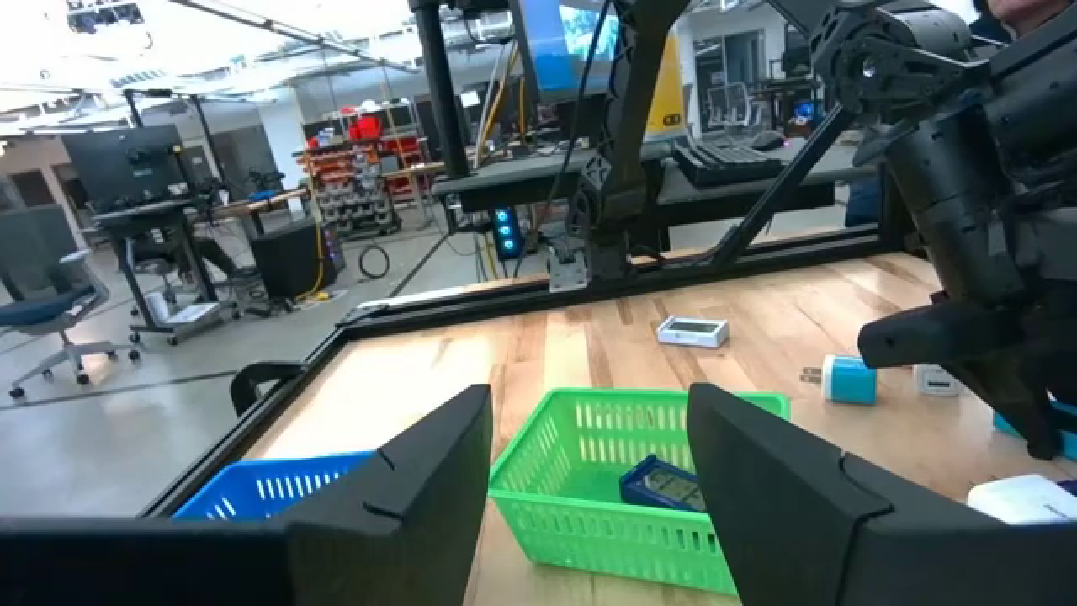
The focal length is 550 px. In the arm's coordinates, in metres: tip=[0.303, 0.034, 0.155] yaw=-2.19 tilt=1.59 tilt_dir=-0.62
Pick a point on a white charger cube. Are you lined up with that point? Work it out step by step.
White charger cube: at (682, 330)
Where the gripper would land if it went straight down: below the image
Gap right in the image ≈ 0.097 m
Gap up in the image ≈ 0.405 m
Image right, in the arm's axes = (cos(yaw), sin(yaw)) = (cos(-2.19), sin(-2.19)) = (-0.580, -0.814)
Image up, in the arm's axes = (-sin(yaw), cos(yaw)) = (0.814, -0.580)
Move = gap right * image right + gap up * image up = 0.097 * (-0.580, -0.814) + 0.405 * (0.814, -0.580) = (0.273, -0.314) m
New position = tip + move = (0.303, 0.034) + (0.273, -0.314) = (0.576, -0.280) m
Length of the move = sqrt(0.273^2 + (-0.314)^2) = 0.416 m
Lined up (within 0.02 m)? 0.416 >= 0.02, so no
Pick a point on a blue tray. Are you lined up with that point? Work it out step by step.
Blue tray: at (256, 487)
Where the gripper would land if it went straight down: below the image
Gap right in the image ≈ -0.223 m
Gap up in the image ≈ 0.194 m
Image right, in the arm's axes = (cos(yaw), sin(yaw)) = (cos(-2.19), sin(-2.19)) = (-0.580, -0.814)
Image up, in the arm's axes = (-sin(yaw), cos(yaw)) = (0.814, -0.580)
Move = gap right * image right + gap up * image up = -0.223 * (-0.580, -0.814) + 0.194 * (0.814, -0.580) = (0.287, 0.069) m
New position = tip + move = (0.303, 0.034) + (0.287, 0.069) = (0.590, 0.103) m
Length of the move = sqrt(0.287^2 + 0.069^2) = 0.295 m
Lined up (within 0.02 m)? 0.295 >= 0.02, so no
